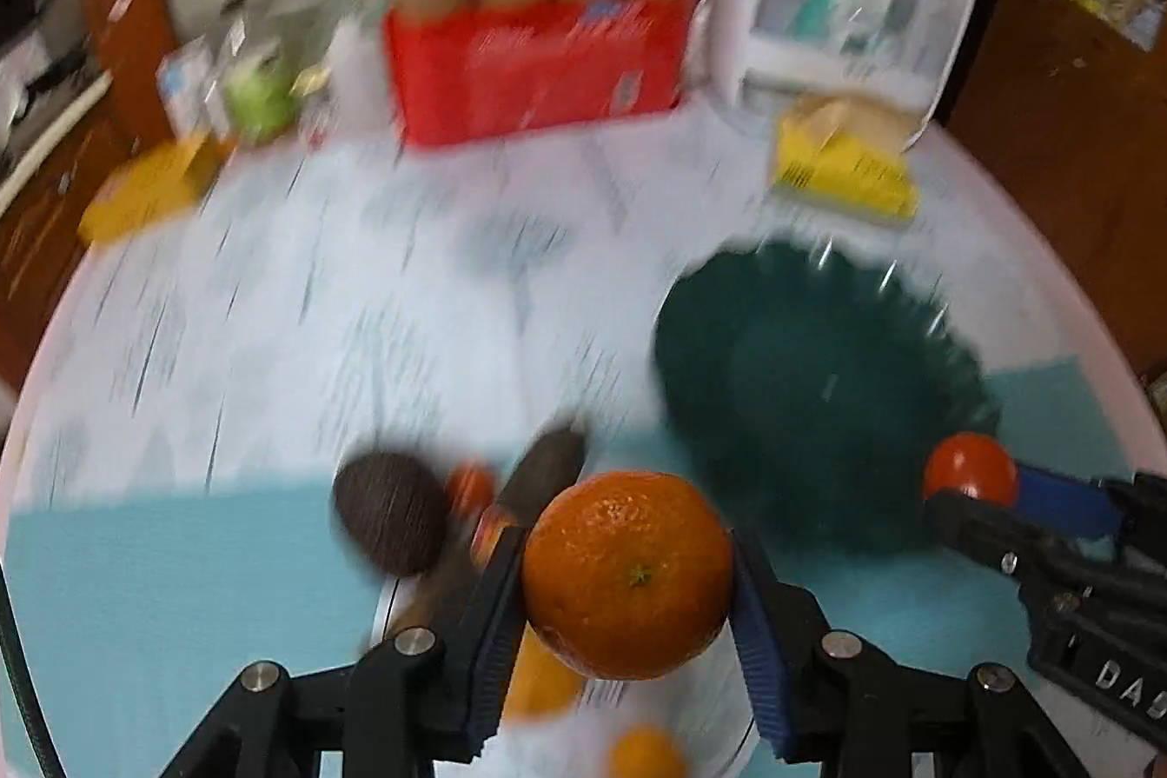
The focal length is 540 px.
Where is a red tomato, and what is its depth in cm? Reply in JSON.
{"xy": [972, 463], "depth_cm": 14.3}
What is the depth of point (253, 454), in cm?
27.4
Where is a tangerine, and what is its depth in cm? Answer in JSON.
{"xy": [625, 561], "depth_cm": 9.2}
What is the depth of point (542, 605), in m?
0.094
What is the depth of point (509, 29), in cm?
35.0
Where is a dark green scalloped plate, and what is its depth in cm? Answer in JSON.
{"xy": [813, 385], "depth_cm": 32.0}
